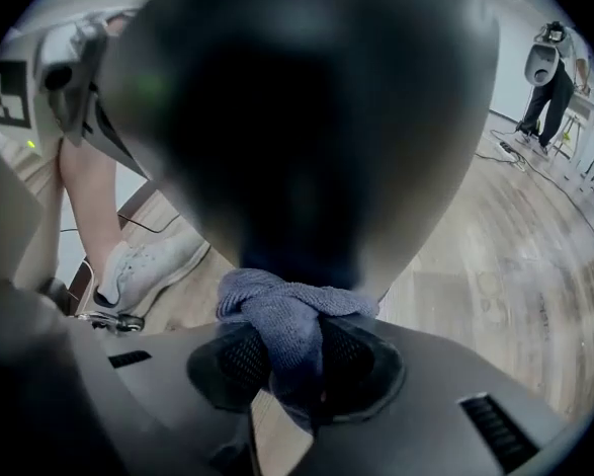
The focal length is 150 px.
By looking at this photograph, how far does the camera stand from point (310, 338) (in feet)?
0.249

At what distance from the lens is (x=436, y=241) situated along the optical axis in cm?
21.2

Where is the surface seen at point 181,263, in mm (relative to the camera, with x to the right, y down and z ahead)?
(-239, 55, 272)

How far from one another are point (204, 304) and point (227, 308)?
8.75 inches

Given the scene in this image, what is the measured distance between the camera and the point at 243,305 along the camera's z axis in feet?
0.246

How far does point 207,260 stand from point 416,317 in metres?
0.382

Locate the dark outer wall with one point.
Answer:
[310, 131]

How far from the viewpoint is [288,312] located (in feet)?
0.237

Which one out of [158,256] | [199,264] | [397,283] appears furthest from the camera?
[199,264]

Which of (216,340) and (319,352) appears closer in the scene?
(216,340)

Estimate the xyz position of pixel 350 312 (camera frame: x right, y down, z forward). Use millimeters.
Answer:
(33, 46, 86)

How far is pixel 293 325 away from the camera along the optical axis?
0.071 metres

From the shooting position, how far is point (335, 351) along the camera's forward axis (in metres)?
0.072

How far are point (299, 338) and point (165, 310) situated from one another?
1.112 ft

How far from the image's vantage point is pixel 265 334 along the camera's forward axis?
70mm

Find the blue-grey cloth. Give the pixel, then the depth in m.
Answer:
[290,312], 0.073 m

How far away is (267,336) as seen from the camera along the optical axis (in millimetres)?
69

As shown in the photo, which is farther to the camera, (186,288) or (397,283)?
(186,288)

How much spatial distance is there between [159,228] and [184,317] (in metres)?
0.412
